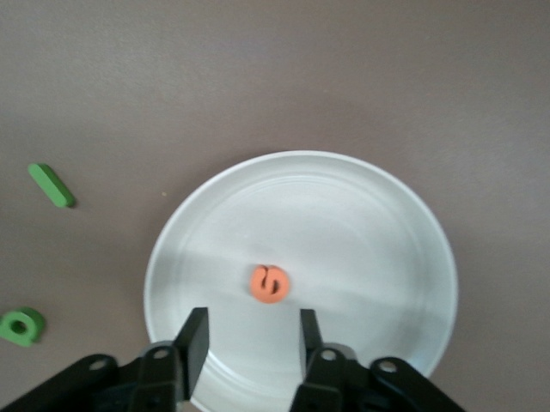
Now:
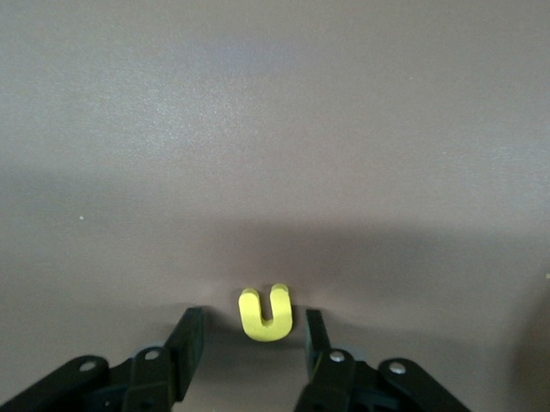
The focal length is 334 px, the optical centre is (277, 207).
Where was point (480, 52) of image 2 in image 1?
[119, 26]
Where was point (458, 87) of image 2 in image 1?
[102, 50]
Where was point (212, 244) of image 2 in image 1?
out of view
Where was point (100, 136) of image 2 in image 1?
out of view
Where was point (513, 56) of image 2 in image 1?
[143, 32]
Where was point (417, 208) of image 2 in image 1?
[71, 136]
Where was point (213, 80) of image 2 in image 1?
out of view
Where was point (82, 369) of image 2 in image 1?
on the gripper
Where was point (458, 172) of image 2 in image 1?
[101, 114]
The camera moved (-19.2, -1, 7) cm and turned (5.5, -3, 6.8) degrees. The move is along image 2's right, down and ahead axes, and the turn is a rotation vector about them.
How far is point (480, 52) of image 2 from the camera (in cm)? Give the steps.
Same point in image 1: (119, 26)
Lens distortion: small
Corrected for the turn = (119, 26) rotated by (-5.5, 3, -6.8) degrees = (129, 86)
Parallax in x = 129 - 480 = -351 px
Pixels from centre = 129 - 277 = -148 px
Depth = (focal length · move right - pixels from centre · move ahead) / parallax = (334 · (-19.2) - (-148) · 7) / (-351) = (-6412.8 - (-1036)) / (-351) = -5376.8 / (-351) = 15.3 cm
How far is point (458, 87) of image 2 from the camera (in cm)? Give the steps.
Same point in image 1: (102, 50)
Lens distortion: small
Corrected for the turn = (102, 50) rotated by (-5.5, 3, -6.8) degrees = (115, 110)
Parallax in x = 115 - 458 = -343 px
Pixels from centre = 115 - 277 = -162 px
Depth = (focal length · move right - pixels from centre · move ahead) / parallax = (334 · (-19.2) - (-162) · 7) / (-343) = (-6412.8 - (-1134)) / (-343) = -5278.8 / (-343) = 15.4 cm
